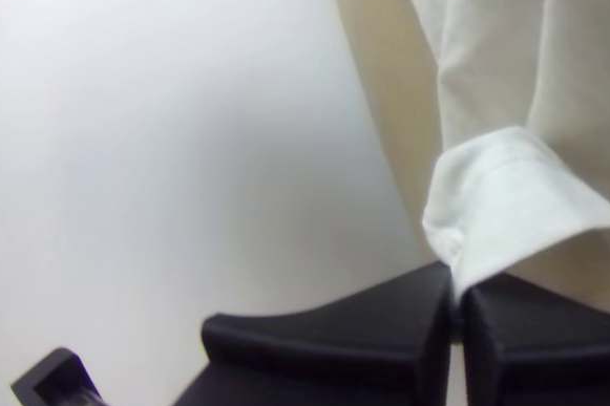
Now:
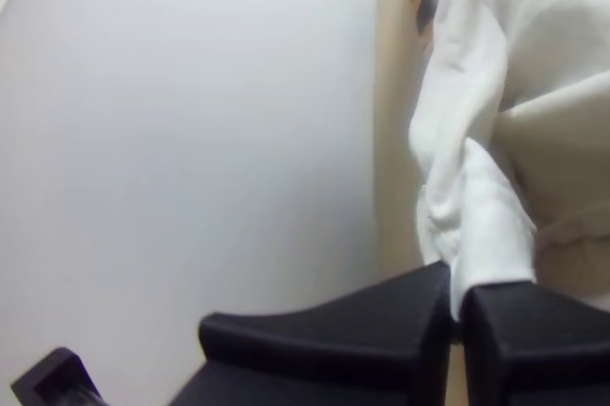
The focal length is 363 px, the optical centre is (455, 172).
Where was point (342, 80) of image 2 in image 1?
[285, 3]
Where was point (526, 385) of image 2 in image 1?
on the gripper
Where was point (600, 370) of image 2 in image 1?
on the gripper
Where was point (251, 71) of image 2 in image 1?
[169, 33]
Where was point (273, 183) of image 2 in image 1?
[229, 156]
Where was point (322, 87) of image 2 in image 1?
[262, 19]
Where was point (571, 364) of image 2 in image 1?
on the gripper
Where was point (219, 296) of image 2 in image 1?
hidden
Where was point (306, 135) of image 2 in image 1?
[255, 81]
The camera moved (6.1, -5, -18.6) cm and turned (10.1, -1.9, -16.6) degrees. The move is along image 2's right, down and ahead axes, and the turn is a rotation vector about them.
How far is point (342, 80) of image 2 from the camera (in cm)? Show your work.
In image 1: (285, 3)
Lens distortion: too large to triangulate
Estimated depth ≈ 73.4 cm
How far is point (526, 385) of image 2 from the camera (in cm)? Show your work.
In image 1: it moves with the camera, so can't triangulate
Estimated depth ≈ 3.6 cm
